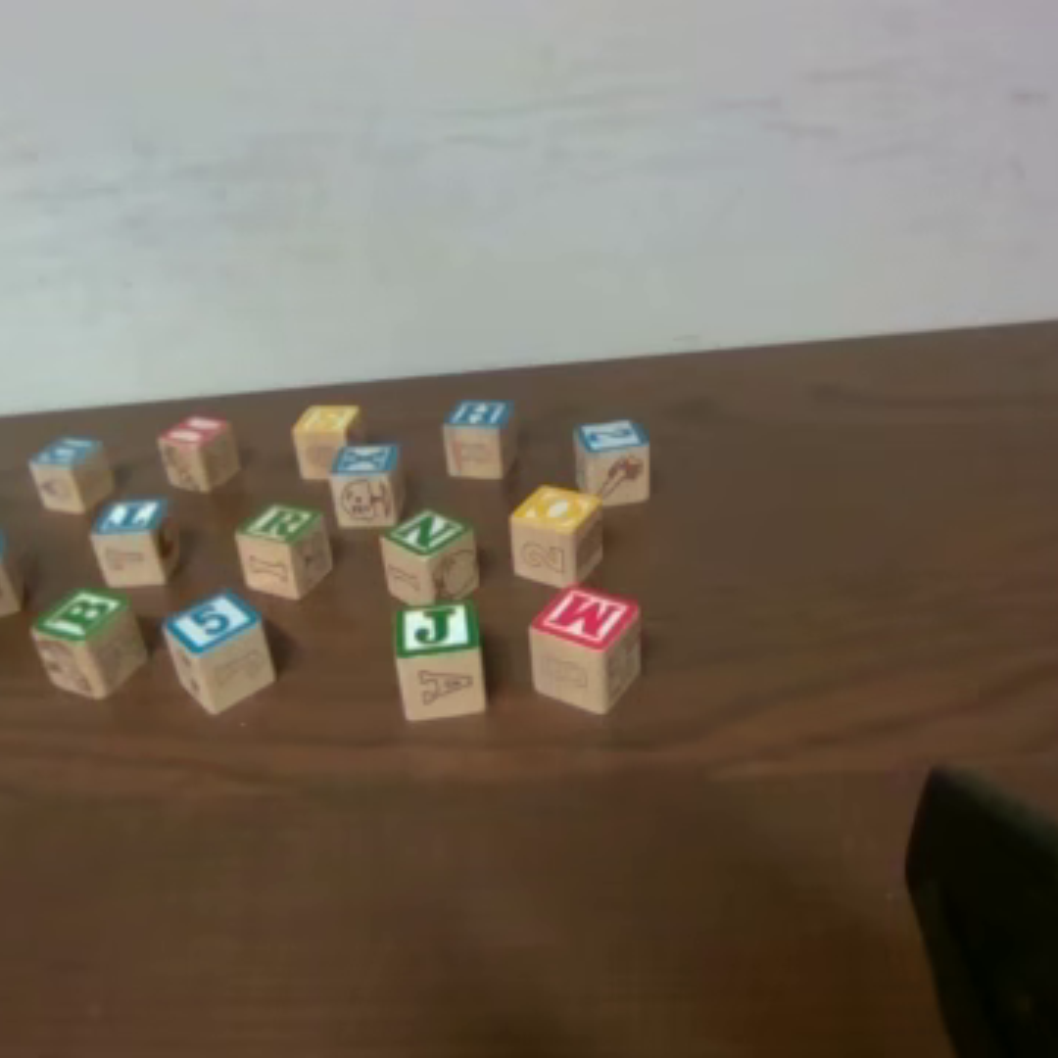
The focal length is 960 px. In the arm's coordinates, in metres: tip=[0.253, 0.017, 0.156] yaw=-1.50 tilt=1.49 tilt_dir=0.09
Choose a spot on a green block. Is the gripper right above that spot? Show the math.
Green block: pixel (436, 630)
Spot straight below the gripper: below the image
Error right in the image ≈ -0.009 m
Error up in the image ≈ 0.212 m
Image right, in the arm's axes = (cos(yaw), sin(yaw)) = (cos(-1.50), sin(-1.50)) = (0.071, -0.997)
Image up, in the arm's axes = (-sin(yaw), cos(yaw)) = (0.997, 0.071)
Move = error right × image right + error up × image up = -0.009 × (0.071, -0.997) + 0.212 × (0.997, 0.071) = (0.211, 0.024) m
Goal = tip + move = (0.253, 0.017) + (0.211, 0.024) = (0.464, 0.041) m
Distance to move = √(0.211² + 0.024²) = 0.212 m
Lined up (within 0.02 m)? 0.212 ≥ 0.02, so no
